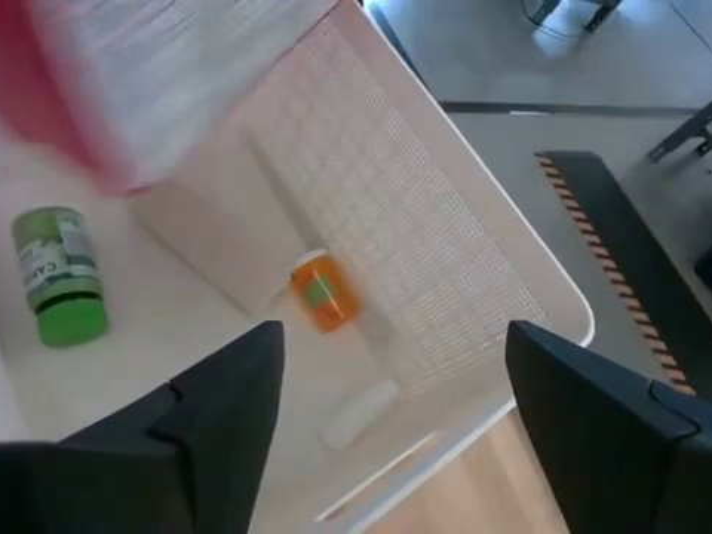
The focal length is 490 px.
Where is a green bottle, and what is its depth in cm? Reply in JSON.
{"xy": [58, 278], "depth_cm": 33.6}
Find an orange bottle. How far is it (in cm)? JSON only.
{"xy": [322, 291], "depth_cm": 43.4}
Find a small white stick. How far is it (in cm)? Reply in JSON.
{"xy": [364, 413], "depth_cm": 41.3}
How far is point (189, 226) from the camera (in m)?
0.444
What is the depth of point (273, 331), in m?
0.100
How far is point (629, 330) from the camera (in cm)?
192.5
